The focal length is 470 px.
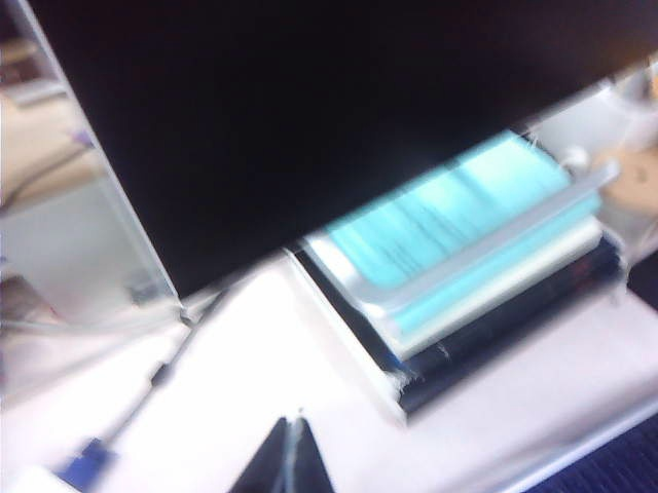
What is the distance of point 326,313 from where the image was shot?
0.47 m

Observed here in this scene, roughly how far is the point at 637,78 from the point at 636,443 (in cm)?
37.0

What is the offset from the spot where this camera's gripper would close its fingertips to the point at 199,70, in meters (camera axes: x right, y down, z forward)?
(-0.053, -0.118, 0.116)

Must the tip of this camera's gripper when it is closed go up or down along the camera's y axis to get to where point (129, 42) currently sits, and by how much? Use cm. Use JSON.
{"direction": "up", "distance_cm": 12.1}

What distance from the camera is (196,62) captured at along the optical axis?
0.21 metres

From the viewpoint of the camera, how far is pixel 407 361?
0.40m

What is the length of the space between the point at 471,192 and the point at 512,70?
0.480ft

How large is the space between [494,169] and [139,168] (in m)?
0.36

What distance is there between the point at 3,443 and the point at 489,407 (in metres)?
0.44

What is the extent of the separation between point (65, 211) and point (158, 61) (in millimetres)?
268

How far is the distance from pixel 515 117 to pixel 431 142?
0.309 ft

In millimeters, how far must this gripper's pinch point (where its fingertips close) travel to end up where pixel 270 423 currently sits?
349

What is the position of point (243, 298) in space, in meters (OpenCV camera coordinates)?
(-0.103, 0.055, 0.507)

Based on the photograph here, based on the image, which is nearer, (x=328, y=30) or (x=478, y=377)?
(x=328, y=30)

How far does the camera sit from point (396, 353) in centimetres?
40.1

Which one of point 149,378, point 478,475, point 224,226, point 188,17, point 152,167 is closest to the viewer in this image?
point 188,17

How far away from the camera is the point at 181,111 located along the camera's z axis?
8.60 inches

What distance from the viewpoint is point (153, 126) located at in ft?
0.71

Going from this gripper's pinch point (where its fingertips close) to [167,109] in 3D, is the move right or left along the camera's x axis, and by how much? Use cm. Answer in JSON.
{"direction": "left", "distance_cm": 6.9}

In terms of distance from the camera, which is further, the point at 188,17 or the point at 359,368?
the point at 359,368

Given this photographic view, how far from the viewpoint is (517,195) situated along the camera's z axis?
0.46 metres

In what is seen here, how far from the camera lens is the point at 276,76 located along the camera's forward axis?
0.762ft

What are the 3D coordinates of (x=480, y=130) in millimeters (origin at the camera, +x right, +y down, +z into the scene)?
(110, -90, 362)

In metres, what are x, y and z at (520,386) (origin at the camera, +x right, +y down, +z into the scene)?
(0.169, 0.129, 0.433)

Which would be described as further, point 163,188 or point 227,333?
point 227,333

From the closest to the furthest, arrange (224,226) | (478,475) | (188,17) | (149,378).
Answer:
(188,17) < (224,226) < (478,475) < (149,378)

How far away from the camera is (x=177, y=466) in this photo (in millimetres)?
399
